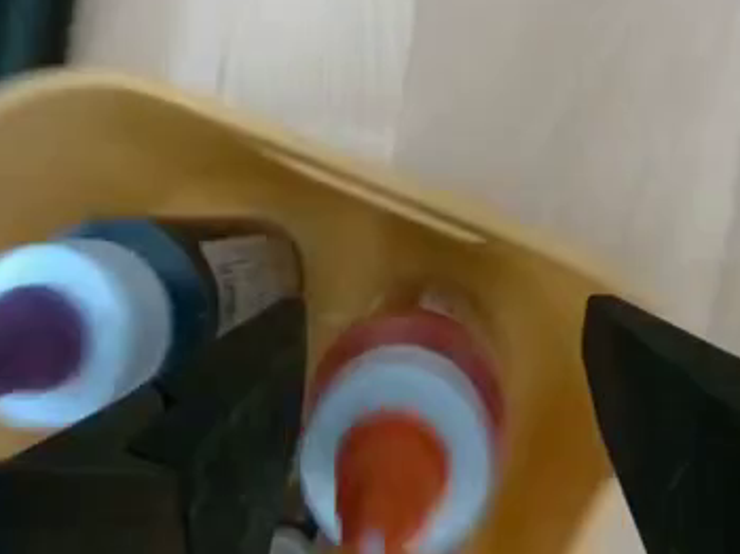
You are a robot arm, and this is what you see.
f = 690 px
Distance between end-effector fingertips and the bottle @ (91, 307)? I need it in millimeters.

About 55 mm straight-line.

